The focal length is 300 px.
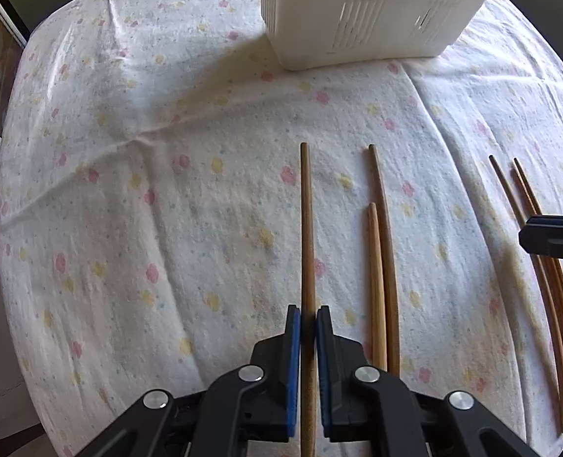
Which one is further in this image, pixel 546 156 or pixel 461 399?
pixel 546 156

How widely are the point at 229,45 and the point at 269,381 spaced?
19.7 cm

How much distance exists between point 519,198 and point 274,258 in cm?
17.1

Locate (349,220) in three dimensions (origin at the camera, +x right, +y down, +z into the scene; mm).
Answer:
(35, -4, 153)

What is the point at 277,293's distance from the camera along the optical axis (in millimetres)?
144

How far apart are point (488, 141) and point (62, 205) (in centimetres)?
28.1

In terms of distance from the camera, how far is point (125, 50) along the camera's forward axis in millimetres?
177

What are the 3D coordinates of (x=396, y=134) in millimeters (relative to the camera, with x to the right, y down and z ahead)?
(68, -57, 166)

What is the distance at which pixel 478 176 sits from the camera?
16.1 cm

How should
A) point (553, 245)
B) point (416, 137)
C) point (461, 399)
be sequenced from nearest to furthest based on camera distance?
point (461, 399) < point (553, 245) < point (416, 137)

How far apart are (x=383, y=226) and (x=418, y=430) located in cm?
11.1

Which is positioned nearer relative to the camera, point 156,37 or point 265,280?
point 265,280

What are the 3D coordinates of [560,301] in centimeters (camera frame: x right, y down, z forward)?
(19.9, 5.1, 14.3)

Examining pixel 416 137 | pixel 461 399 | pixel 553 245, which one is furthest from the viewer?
pixel 416 137

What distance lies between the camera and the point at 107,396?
127 mm

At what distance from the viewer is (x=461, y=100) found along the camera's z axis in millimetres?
177

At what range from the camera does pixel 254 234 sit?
150 millimetres

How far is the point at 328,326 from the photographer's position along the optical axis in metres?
0.101

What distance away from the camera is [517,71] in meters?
0.191

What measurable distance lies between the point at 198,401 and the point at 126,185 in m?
0.126

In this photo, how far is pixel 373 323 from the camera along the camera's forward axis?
140mm

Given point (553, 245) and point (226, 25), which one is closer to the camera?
point (553, 245)

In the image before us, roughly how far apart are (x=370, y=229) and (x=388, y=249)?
1.4cm
